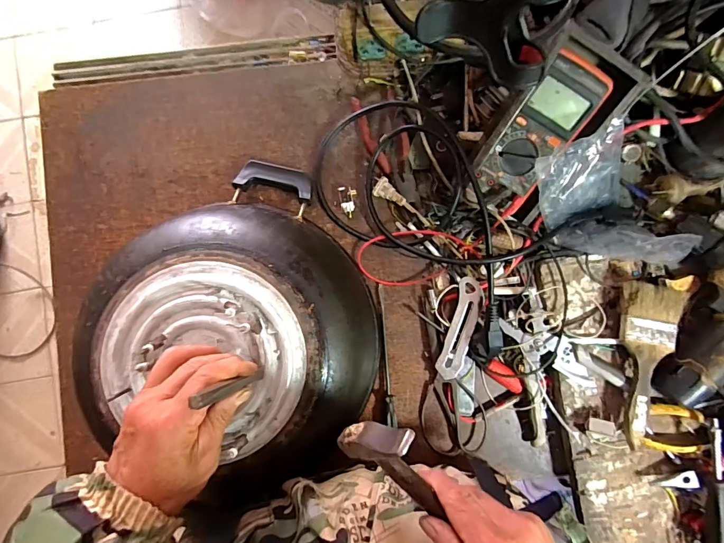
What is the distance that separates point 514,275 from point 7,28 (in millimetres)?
1989

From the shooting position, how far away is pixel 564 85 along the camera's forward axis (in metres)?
0.445

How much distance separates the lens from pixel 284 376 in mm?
399

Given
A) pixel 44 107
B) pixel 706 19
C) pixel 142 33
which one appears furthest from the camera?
pixel 142 33

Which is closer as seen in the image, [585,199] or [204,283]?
[204,283]

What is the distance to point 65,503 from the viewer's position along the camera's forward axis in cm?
27.3

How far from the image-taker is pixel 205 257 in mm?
408

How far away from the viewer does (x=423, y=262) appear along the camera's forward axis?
0.547 metres

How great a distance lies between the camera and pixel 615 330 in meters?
0.510

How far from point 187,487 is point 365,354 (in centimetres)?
24.3

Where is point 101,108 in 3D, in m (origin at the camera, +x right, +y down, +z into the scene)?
(-0.364, -0.228, 0.559)

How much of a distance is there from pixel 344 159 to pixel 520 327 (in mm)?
325

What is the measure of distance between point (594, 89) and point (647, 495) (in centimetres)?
50.6

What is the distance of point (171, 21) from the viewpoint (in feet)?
4.924

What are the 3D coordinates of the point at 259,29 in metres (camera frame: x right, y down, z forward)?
(-0.360, -0.849, 1.399)

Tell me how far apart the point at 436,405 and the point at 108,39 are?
1722mm

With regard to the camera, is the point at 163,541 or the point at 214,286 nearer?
the point at 163,541

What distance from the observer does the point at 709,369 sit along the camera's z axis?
46.6cm

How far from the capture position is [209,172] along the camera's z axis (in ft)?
1.787

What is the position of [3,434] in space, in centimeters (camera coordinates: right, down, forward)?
(-126.1, 57.4, 140.6)

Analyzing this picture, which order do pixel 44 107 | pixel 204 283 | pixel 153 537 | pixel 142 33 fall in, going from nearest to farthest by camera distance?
1. pixel 153 537
2. pixel 204 283
3. pixel 44 107
4. pixel 142 33

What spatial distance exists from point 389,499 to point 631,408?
0.333 metres

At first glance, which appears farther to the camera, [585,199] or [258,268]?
[585,199]
